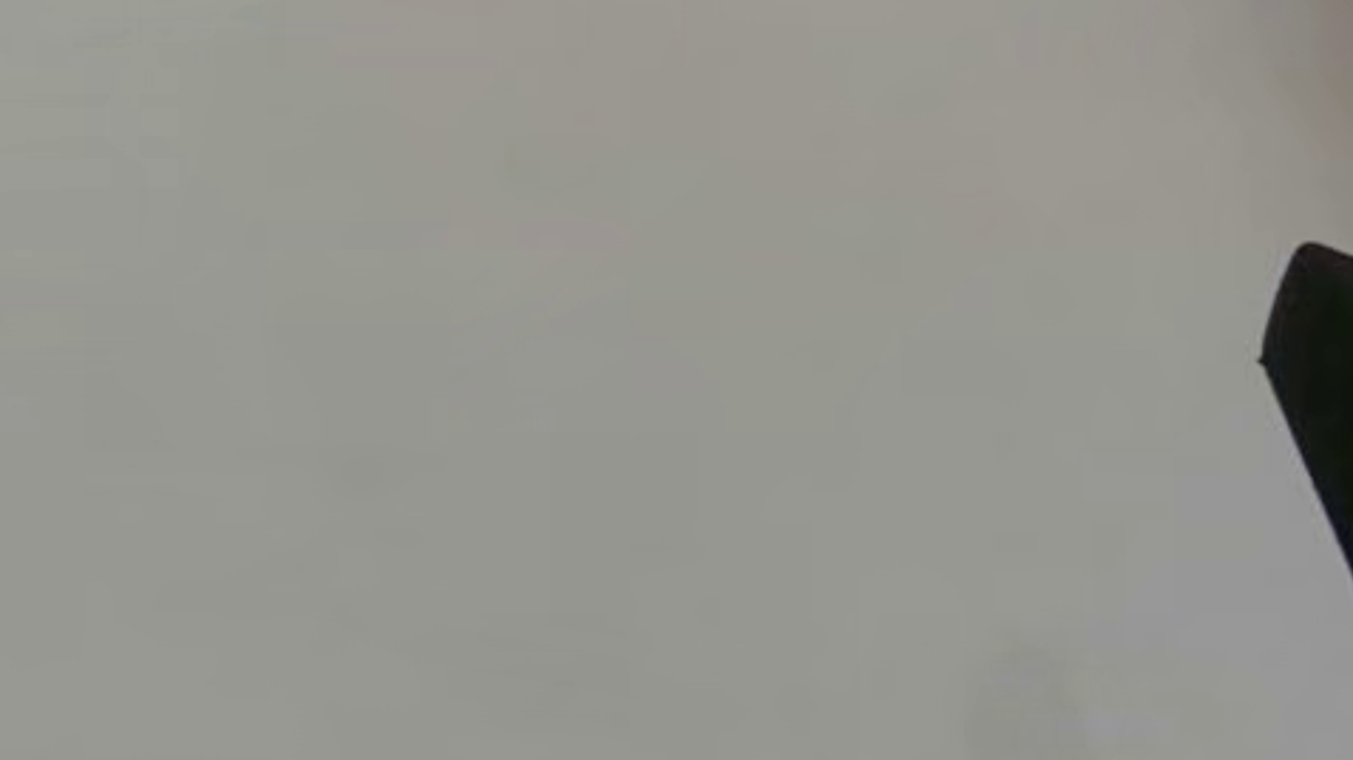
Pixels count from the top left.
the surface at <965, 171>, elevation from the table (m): 0.000
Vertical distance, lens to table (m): 0.270
